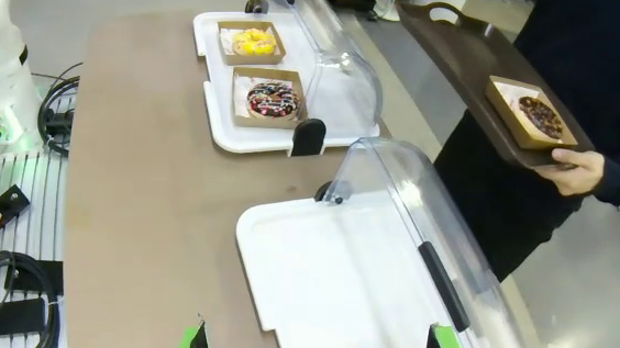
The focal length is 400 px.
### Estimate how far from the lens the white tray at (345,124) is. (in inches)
27.6

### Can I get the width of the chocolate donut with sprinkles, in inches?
3.6

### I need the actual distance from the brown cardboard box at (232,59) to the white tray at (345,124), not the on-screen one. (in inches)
10.8

